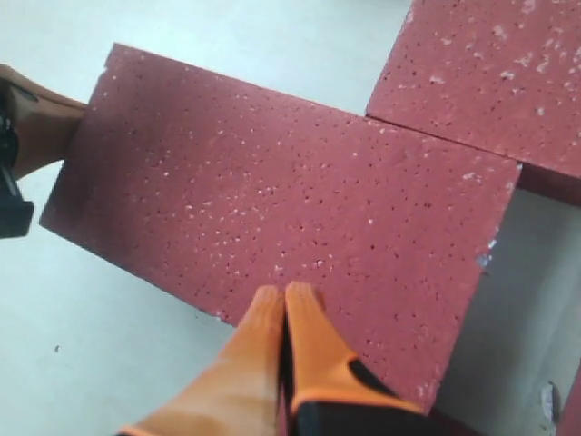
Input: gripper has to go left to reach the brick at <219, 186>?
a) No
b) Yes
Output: b
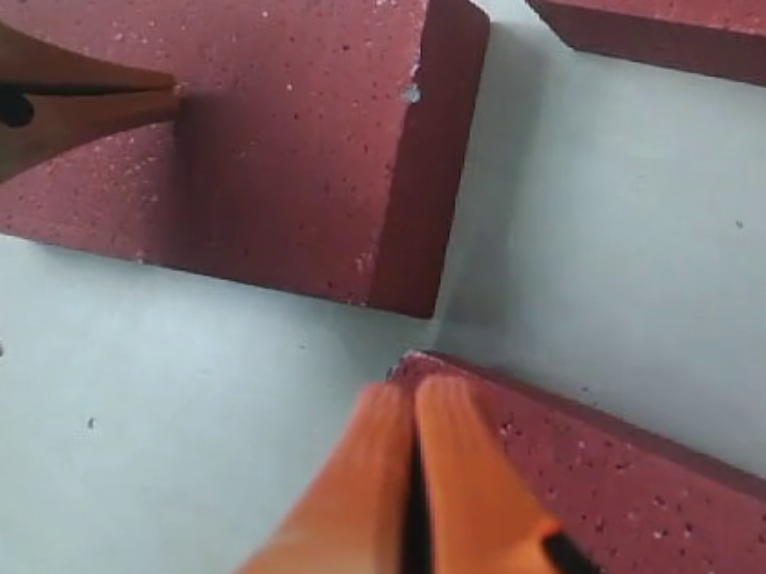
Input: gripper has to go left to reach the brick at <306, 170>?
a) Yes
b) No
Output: a
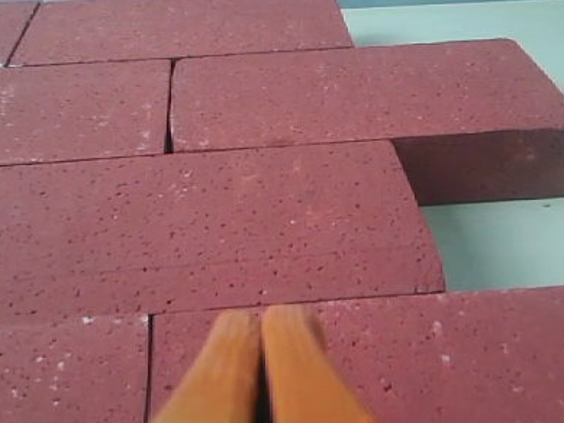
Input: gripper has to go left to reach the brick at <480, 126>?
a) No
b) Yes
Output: a
